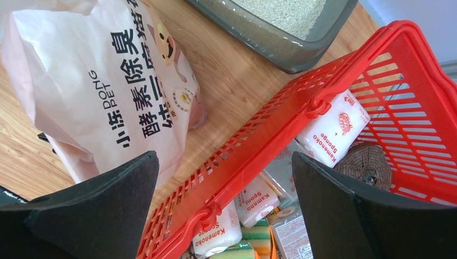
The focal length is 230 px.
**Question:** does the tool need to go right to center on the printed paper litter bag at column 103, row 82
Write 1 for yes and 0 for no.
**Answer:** 0

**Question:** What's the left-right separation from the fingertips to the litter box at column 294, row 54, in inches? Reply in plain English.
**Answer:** The side offset from the fingertips to the litter box at column 294, row 54 works out to 4.5 in to the right.

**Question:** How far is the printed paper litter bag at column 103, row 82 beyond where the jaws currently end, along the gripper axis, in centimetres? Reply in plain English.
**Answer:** Measured along the approach axis, the fingertips are short of the printed paper litter bag at column 103, row 82 by 6.9 cm.

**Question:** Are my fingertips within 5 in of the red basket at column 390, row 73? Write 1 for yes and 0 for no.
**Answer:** 0

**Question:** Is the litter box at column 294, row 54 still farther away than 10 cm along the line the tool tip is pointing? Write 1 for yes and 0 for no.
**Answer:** 1

